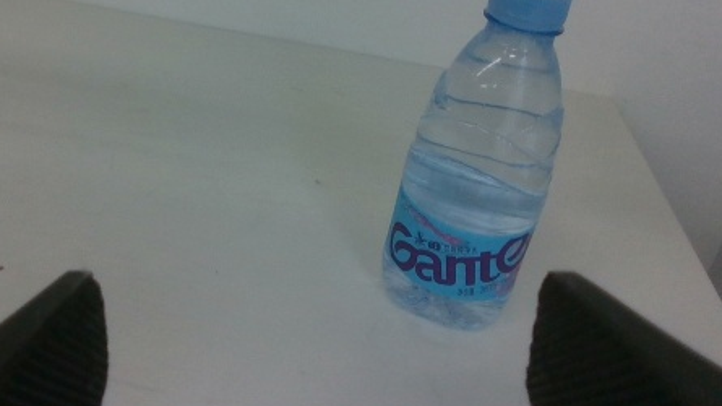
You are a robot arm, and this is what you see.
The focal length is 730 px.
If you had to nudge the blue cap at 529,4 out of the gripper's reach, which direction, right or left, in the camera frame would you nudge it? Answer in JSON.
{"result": "right"}
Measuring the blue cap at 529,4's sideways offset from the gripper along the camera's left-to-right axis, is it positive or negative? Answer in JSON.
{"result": "positive"}
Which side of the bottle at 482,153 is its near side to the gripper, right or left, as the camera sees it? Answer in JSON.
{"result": "left"}
